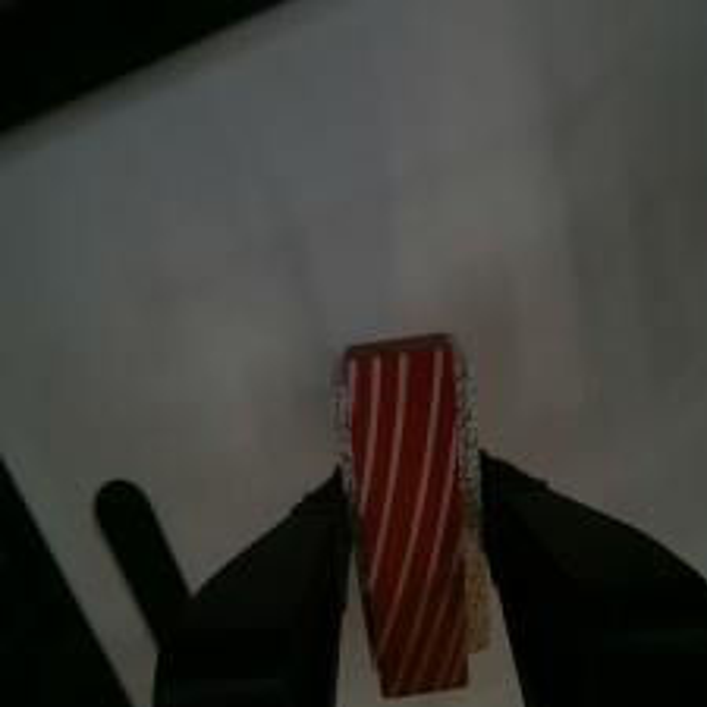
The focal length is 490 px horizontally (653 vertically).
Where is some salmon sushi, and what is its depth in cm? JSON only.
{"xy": [410, 520], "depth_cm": 11.3}
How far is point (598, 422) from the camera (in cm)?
21.4
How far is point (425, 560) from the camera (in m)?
0.116
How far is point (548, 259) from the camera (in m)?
0.192
